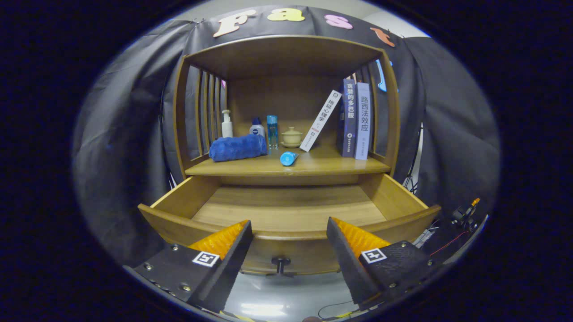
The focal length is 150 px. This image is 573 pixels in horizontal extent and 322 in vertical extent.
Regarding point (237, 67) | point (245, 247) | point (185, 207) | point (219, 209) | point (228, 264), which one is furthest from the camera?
point (237, 67)

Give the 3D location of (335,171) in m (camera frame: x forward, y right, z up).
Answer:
(0.319, 0.101, -0.013)

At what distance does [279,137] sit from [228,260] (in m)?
0.594

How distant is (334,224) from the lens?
12.8 cm

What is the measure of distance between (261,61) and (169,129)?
562 millimetres

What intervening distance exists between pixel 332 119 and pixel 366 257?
63.0 cm

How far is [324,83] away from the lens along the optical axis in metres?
0.546

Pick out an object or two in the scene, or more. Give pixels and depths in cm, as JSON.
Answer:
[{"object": "counter", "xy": [314, 167], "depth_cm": 34.5}]

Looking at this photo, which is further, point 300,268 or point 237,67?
point 237,67

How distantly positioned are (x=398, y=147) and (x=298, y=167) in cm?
26.1

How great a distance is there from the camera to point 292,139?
1.765 feet

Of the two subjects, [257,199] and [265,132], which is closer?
[257,199]

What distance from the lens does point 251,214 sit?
1.099ft

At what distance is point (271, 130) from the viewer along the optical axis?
545 mm

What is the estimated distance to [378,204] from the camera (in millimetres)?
335

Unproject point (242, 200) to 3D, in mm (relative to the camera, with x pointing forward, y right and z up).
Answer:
(395, -136, -110)

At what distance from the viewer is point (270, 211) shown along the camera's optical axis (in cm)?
35.1

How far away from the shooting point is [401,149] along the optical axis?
2.487ft
